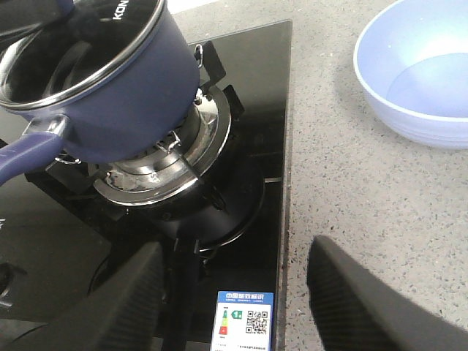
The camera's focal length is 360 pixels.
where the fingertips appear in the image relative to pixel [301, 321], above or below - above
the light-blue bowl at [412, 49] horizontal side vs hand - right
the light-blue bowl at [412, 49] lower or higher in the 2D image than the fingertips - higher
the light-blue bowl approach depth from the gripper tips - 9.5 in
